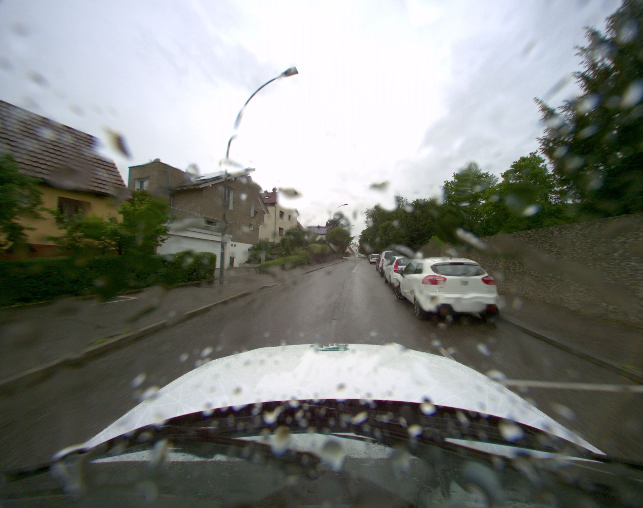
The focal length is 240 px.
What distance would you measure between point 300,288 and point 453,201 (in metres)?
32.5

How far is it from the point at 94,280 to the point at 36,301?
1336mm

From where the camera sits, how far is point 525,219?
20.2 metres

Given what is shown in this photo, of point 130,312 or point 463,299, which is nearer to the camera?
point 463,299

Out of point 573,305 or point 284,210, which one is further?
point 284,210

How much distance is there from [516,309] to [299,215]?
43188 mm

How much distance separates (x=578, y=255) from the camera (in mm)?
5986

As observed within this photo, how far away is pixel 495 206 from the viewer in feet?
70.5

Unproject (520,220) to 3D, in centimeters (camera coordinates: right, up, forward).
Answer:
(1647, 265, 2040)

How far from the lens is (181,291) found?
29.0 ft

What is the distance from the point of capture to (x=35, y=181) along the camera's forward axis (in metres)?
5.92

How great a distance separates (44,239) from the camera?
31.3 ft

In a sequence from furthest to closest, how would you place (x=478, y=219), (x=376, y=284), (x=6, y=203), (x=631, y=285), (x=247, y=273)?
1. (x=478, y=219)
2. (x=247, y=273)
3. (x=376, y=284)
4. (x=6, y=203)
5. (x=631, y=285)

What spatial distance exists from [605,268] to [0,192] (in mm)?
13407

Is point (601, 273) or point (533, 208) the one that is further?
point (533, 208)

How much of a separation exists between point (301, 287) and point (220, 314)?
5332 mm

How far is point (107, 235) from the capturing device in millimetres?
8374

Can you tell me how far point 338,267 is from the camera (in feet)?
94.8

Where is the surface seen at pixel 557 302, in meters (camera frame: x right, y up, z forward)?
(6.30, -1.34, 6.56)

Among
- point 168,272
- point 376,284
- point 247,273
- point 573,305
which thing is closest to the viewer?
point 573,305

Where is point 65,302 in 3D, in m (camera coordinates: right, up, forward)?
(-8.01, -1.51, 7.41)

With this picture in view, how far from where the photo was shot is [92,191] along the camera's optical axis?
10.5m

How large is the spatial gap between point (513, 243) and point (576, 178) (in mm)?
2683
